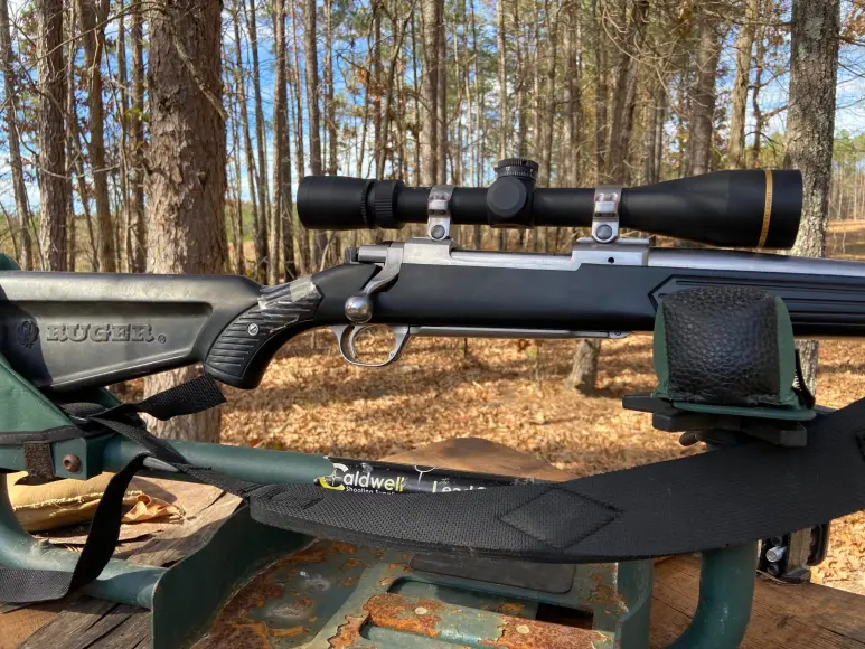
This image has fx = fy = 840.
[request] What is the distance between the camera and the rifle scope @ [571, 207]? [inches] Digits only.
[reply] 21.1
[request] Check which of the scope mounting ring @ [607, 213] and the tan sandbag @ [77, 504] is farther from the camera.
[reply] tan sandbag
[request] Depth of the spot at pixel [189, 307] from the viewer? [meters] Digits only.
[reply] 0.578
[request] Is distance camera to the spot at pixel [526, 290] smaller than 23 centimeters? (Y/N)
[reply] N
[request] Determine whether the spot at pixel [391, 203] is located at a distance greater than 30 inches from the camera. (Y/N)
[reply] N
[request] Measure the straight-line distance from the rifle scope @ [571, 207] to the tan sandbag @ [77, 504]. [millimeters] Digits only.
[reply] 432
